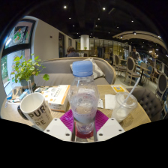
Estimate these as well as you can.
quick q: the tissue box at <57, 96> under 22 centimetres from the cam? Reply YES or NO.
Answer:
NO
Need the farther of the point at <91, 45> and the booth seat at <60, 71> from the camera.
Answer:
The point at <91, 45> sits farther back.
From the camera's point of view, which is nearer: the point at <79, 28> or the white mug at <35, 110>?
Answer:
The white mug at <35, 110>, I think.
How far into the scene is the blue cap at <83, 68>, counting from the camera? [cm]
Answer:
Around 7 centimetres.
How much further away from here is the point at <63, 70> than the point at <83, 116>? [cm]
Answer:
The point at <63, 70> sits 123 centimetres further back.
